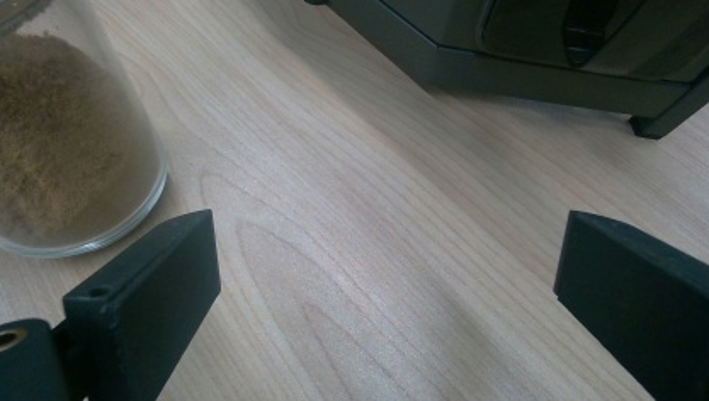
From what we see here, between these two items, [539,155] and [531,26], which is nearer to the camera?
[531,26]

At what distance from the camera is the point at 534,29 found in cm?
10.6

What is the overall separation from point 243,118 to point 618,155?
0.14m

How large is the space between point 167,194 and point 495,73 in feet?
0.36

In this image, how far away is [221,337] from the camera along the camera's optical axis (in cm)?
8.6

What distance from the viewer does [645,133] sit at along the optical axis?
0.14 m

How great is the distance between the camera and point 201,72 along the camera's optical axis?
13.3 centimetres

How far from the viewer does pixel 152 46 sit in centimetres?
13.7

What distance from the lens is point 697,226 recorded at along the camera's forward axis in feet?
0.41

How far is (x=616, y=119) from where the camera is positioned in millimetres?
147

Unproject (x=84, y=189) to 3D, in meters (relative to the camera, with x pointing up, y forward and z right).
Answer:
(0.002, 0.077, -0.057)

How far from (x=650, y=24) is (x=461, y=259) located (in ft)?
0.23

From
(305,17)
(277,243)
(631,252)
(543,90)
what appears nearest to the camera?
(631,252)

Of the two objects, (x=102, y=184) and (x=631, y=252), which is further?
(x=102, y=184)

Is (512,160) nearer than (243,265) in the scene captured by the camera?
No

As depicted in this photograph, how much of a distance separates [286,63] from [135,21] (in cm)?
6.3

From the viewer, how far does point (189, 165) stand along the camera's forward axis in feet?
0.36

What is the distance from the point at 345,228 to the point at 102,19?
5.06 inches

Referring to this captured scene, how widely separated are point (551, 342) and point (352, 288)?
0.177ft

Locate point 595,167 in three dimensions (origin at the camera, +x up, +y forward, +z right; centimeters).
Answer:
(1.2, 13.2, 8.7)

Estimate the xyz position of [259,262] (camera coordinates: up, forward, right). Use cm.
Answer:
(-1.6, 9.8, -2.5)

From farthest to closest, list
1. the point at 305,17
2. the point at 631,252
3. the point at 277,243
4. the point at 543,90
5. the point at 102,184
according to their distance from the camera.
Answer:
the point at 305,17, the point at 543,90, the point at 277,243, the point at 102,184, the point at 631,252

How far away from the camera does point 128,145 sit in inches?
3.23
